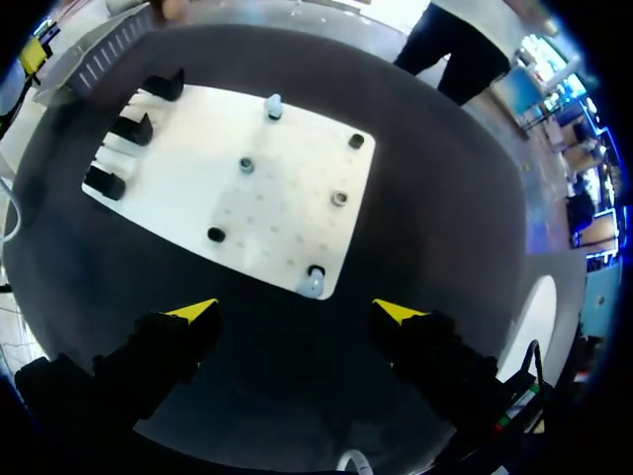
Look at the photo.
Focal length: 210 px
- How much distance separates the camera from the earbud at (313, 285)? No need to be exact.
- About 5 inches.
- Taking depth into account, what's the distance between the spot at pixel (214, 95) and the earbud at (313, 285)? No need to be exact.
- About 8 inches.
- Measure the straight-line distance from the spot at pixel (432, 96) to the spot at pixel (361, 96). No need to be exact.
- About 5 inches.
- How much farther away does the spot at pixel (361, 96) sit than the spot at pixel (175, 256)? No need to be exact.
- About 2 inches.
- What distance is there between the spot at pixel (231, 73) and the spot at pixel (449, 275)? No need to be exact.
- About 13 inches.
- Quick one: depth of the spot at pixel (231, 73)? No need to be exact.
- About 7 inches.
